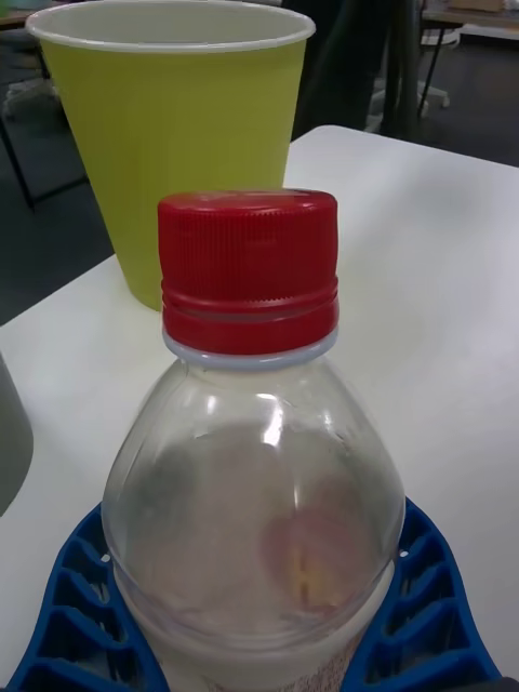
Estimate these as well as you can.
- Determine whether the white worktop at column 433, row 282 or the surface at column 469, row 349 is closer to the camera.
= surface at column 469, row 349
- How much is the distance from the white worktop at column 433, row 282 to the surface at column 347, row 249, in centimeters? Round it. Digits only.
= 11
- In terms of distance from the camera, by what margin does the surface at column 437, row 310 exceed the green bin at column 172, row 141, in centimeters? Round it. Digits only.
= 15
